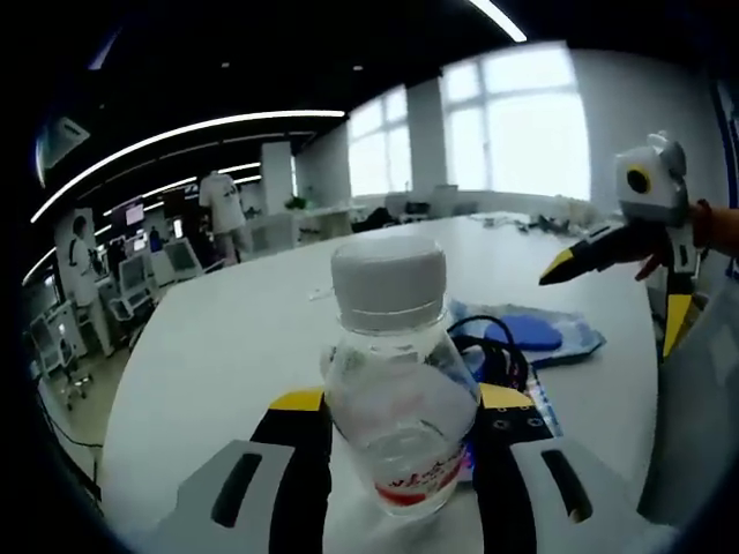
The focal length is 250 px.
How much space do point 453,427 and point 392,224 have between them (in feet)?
8.670

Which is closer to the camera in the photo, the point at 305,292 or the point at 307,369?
the point at 307,369

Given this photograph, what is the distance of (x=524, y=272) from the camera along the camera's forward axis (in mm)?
533

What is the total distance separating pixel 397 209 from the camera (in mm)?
3005

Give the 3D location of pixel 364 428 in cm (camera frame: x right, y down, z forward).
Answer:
(-1.0, 4.6, 6.8)

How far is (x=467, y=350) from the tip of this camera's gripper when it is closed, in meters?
0.158

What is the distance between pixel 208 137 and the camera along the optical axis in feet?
9.919

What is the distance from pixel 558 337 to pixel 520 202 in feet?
7.808

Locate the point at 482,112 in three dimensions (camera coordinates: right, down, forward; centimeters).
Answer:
(98.3, -193.2, 213.1)

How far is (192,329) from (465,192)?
286.8 centimetres

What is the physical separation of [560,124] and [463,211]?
156.0 cm

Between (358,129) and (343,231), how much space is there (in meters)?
2.170

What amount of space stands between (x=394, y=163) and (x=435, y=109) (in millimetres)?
1131

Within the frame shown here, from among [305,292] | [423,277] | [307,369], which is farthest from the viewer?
[305,292]

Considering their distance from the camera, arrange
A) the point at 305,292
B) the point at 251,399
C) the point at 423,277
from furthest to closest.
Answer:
the point at 305,292 > the point at 251,399 > the point at 423,277

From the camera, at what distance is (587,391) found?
7.30 inches

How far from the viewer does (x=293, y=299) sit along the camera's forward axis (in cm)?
48.2

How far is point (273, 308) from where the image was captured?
446 mm

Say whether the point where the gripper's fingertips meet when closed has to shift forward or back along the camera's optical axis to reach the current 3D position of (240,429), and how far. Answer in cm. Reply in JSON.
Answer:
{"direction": "forward", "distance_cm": 5.6}

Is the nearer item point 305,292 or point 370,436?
point 370,436

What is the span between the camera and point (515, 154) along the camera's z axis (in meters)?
2.052

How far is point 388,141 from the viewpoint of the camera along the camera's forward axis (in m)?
3.395

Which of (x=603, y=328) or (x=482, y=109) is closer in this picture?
(x=603, y=328)

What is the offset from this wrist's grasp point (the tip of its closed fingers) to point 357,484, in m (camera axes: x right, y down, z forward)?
(-0.026, 0.102, 0.016)

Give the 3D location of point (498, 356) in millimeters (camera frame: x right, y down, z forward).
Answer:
(95, 65, 205)

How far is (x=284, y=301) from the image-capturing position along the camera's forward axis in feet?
1.563

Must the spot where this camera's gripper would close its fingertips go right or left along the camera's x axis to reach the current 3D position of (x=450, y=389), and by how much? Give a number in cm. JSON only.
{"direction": "right", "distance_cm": 2.1}
